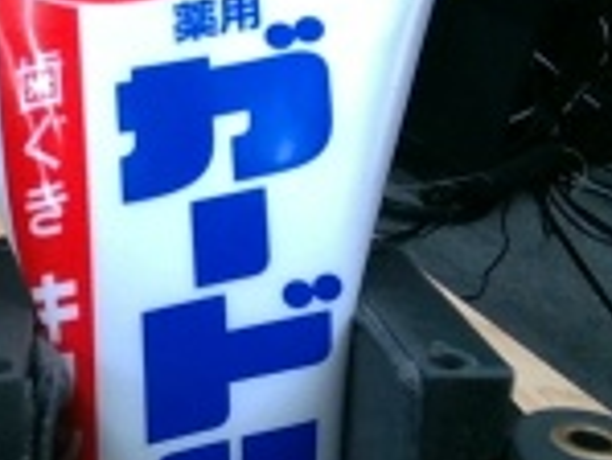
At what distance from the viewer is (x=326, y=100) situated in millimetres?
79

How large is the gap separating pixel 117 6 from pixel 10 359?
0.03 metres

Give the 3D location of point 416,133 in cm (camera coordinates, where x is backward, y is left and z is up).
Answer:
(-177.3, -19.8, 18.3)

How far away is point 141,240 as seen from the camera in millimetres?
78

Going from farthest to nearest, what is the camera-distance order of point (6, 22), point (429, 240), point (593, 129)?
point (593, 129), point (429, 240), point (6, 22)

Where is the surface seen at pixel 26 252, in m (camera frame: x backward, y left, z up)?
(-0.077, 0.025, -0.002)

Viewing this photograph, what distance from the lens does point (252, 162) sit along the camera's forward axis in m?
0.08

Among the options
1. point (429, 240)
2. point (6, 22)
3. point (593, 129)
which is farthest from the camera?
point (593, 129)

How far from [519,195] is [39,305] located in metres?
1.86

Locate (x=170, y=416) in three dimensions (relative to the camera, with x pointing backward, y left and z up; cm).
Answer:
(-8.4, 1.3, -1.8)

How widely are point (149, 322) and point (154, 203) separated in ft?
0.04

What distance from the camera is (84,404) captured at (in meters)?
0.08

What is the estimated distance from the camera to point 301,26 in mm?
76

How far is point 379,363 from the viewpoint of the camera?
0.08 meters

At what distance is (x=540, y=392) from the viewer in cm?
43.6

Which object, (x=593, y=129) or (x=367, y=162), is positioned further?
(x=593, y=129)

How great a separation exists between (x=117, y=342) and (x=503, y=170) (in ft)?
5.69

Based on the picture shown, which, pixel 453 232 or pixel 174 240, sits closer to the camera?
pixel 174 240

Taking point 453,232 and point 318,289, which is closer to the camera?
point 318,289

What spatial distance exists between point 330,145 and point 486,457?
2.9 cm

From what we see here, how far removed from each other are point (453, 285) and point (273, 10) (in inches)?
63.15

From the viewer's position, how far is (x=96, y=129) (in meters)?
0.07

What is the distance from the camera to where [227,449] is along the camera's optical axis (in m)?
0.09
